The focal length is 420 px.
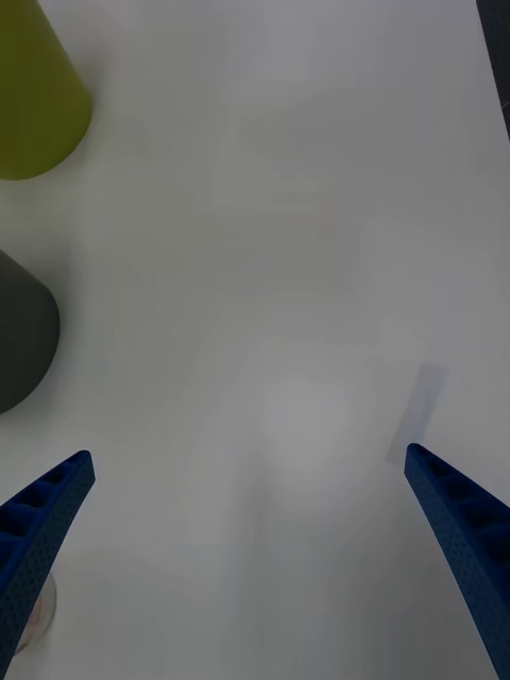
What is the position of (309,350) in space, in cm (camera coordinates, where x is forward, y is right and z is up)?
(35.0, 4.7, -0.7)

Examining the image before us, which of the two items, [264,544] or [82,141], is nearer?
[264,544]

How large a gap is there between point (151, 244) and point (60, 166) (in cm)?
16.5

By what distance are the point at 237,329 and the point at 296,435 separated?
103mm

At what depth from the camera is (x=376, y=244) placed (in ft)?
1.20

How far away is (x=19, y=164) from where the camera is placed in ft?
1.48

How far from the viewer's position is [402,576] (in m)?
0.29

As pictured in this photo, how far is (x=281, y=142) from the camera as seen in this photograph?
16.29 inches

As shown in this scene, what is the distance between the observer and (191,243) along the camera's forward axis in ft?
1.31

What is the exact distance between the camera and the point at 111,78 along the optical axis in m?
0.48

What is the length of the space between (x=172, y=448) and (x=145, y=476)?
0.03m

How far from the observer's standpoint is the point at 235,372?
1.165 feet

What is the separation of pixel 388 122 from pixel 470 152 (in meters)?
0.08

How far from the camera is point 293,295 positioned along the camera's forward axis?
1.201ft

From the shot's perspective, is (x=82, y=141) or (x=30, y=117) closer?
(x=30, y=117)

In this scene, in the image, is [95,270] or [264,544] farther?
[95,270]

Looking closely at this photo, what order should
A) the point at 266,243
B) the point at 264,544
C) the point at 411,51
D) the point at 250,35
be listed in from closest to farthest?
the point at 264,544 < the point at 266,243 < the point at 411,51 < the point at 250,35

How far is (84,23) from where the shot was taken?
52.0 centimetres

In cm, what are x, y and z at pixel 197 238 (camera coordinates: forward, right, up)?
(40.0, -5.4, 9.9)

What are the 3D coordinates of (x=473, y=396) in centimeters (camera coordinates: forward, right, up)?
(31.8, 16.9, -4.2)

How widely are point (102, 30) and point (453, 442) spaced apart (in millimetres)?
604

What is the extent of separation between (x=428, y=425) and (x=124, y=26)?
0.57 m

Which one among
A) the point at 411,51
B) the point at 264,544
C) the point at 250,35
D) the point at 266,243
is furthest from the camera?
the point at 250,35
